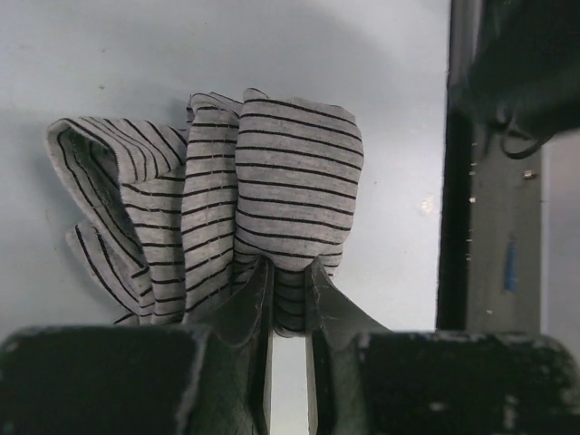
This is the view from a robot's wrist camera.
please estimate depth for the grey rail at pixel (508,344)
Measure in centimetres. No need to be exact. It's roughly 3 cm from the lens.
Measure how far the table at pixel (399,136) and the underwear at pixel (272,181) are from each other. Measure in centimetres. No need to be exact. Just about 14 cm.
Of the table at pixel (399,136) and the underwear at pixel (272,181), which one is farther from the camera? My answer is the table.
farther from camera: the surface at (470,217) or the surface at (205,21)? It's the surface at (470,217).
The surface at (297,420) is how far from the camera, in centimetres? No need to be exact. I'd say 17 cm.
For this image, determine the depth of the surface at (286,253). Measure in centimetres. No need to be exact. About 12 cm from the camera.
